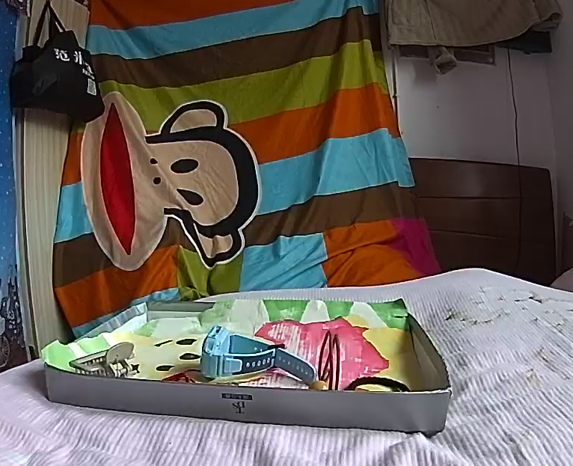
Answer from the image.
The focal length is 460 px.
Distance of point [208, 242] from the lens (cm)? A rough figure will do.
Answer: ~156 centimetres
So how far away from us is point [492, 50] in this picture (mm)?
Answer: ~1783 millimetres
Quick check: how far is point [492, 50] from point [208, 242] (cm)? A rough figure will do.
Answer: ~148 centimetres
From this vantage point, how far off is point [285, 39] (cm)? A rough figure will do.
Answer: ~181 centimetres
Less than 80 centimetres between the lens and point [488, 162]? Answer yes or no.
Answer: No
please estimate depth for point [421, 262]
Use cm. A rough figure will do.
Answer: ~156 centimetres
